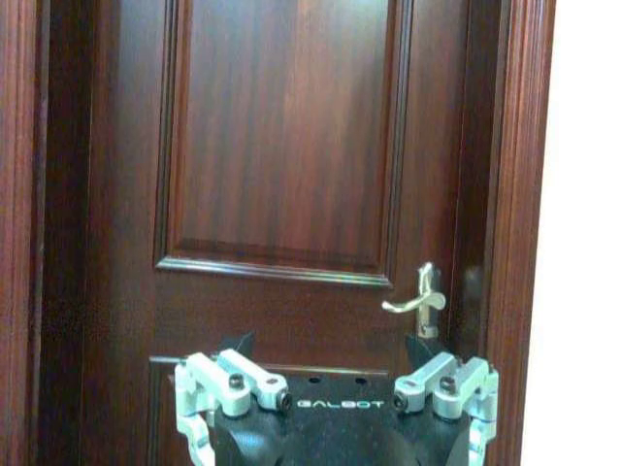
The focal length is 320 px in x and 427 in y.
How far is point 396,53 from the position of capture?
602mm

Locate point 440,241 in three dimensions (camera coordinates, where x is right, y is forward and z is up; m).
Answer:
(0.241, 0.612, -0.008)

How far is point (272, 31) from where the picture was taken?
0.584 metres

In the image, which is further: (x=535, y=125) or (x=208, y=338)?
(x=208, y=338)

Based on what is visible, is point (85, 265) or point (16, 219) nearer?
point (16, 219)

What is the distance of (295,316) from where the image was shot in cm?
59.3

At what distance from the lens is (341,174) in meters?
0.597

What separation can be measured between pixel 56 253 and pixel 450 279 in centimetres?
67.3

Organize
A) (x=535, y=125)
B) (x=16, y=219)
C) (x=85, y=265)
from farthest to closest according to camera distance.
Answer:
(x=85, y=265), (x=535, y=125), (x=16, y=219)

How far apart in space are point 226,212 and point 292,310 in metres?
0.183

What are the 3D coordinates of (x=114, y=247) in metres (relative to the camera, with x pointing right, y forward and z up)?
(-0.358, 0.561, -0.015)

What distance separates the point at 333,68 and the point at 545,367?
54.2 centimetres

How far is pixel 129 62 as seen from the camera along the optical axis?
55.9cm

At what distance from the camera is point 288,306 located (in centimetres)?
59.1

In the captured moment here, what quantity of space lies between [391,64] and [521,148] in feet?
0.823

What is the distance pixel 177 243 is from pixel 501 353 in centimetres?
56.9

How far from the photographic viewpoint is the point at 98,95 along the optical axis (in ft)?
1.805

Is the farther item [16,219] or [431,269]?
[431,269]

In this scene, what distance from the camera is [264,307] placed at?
23.13 inches

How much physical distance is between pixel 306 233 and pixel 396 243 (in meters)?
0.173

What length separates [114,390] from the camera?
56.6cm

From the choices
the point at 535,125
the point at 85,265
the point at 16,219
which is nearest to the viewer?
the point at 16,219

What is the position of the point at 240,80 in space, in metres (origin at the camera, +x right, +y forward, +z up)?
(-0.139, 0.580, 0.214)
